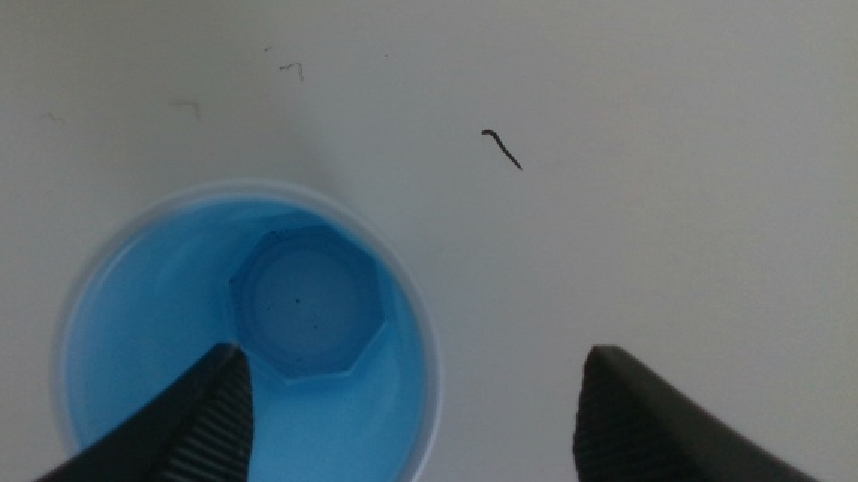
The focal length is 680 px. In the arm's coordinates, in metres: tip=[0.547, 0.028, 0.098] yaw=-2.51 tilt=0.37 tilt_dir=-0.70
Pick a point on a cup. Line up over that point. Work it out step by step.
Cup: at (300, 295)
Going straight down, the gripper lands at: (428, 314)
Offset right in the image ≈ -0.040 m
Offset up in the image ≈ 0.006 m
Image right, in the arm's axes = (cos(yaw), sin(yaw)) = (cos(-2.51), sin(-2.51)) = (-0.807, -0.590)
Image up, in the arm's axes = (-sin(yaw), cos(yaw)) = (0.590, -0.807)
Move = offset right * image right + offset up * image up = -0.040 * (-0.807, -0.590) + 0.006 * (0.590, -0.807) = (0.036, 0.019) m
Target = tip + move = (0.547, 0.028) + (0.036, 0.019) = (0.583, 0.047) m
Distance to move = sqrt(0.036^2 + 0.019^2) = 0.041 m
Lined up to begin with (within 0.02 m)? 0.041 >= 0.02, so no
